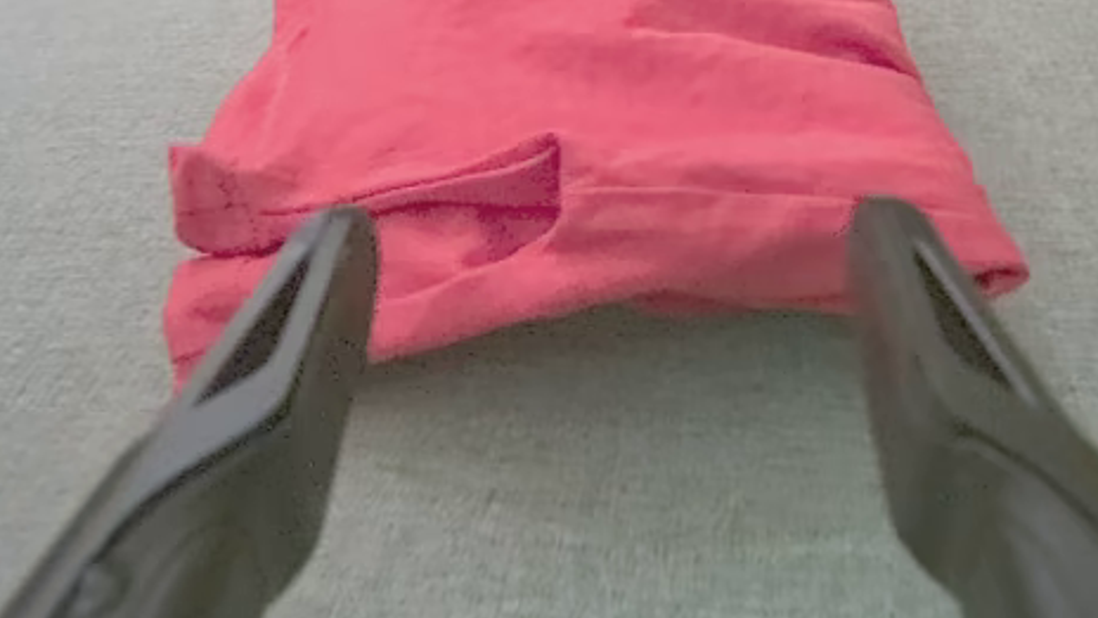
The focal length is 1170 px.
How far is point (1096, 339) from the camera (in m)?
0.212
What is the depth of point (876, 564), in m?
0.183
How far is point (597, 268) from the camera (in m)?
0.191
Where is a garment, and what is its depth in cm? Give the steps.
Pixel: (588, 72)
Opposite edges: (204, 137), (910, 60)
Apparent size = sqrt((910 - 204)**2 + (137 - 60)**2) = 710 px
Real size ~ 15.2 cm
Distance from the camera = focal length * real size / apparent size = 1170 * 15.2 / 710 = 25.0 cm
